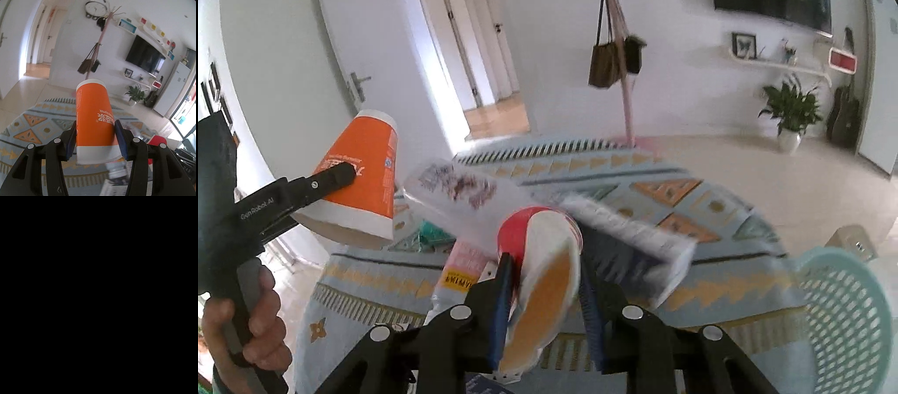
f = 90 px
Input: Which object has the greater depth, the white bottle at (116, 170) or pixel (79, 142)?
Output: white bottle at (116, 170)
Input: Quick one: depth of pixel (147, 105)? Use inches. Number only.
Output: 96.6
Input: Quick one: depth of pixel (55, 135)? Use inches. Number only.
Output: 8.6
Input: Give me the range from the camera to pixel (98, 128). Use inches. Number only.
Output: 3.8
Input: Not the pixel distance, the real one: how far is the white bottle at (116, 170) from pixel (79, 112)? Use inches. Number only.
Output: 6.4
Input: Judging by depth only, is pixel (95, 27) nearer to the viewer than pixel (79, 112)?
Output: no
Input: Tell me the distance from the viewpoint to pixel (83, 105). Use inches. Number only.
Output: 4.7
